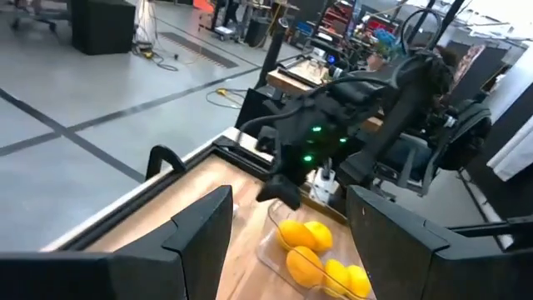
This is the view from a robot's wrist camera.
jaw tip to the orange lemon-like fruit at (304, 263) distance (centimeters): 41
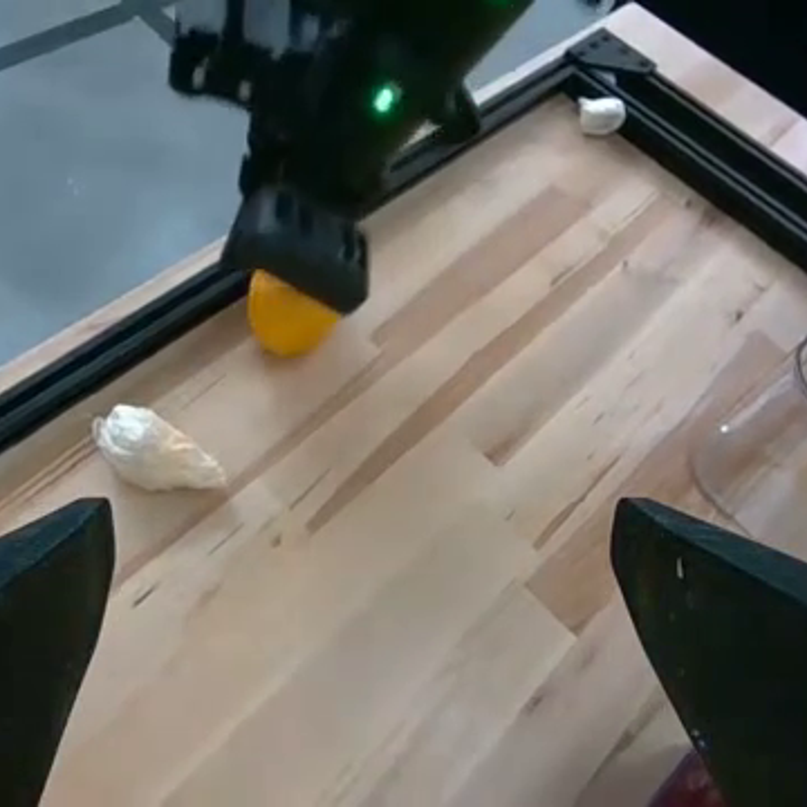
jaw tip to the yellow lemon at (292, 323) distance (centimeters): 31
